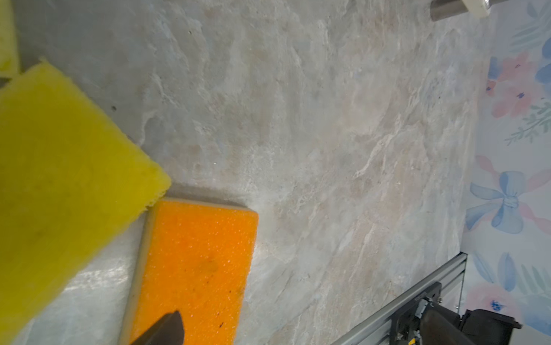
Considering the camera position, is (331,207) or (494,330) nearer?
(331,207)

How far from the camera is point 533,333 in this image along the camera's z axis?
298mm

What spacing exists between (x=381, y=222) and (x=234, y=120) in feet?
0.81

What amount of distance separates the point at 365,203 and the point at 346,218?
3.9 cm

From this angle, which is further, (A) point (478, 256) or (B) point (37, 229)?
(A) point (478, 256)

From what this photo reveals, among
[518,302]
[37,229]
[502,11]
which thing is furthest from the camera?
[502,11]

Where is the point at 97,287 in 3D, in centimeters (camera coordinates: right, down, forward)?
(-9.9, 6.1, 14.9)

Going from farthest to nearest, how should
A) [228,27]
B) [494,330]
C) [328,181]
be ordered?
1. [494,330]
2. [328,181]
3. [228,27]

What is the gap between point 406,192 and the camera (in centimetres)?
36.4

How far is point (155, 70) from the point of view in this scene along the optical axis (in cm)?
15.4

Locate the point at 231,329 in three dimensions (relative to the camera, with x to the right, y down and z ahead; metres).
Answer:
(-0.031, 0.105, 0.179)

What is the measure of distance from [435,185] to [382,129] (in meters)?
0.22

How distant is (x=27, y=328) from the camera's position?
134mm

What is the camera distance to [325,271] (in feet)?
0.88

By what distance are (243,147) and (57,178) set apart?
10.3cm

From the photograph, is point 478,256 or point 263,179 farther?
point 478,256

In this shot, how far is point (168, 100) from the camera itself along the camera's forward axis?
0.16 meters

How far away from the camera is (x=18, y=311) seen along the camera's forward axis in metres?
0.12

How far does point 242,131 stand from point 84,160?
0.308 ft

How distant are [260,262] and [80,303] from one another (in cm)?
11.6

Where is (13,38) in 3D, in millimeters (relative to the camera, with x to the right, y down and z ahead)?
(-102, -49, 112)

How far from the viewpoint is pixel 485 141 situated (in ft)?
1.96

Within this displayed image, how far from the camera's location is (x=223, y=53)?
0.576 ft
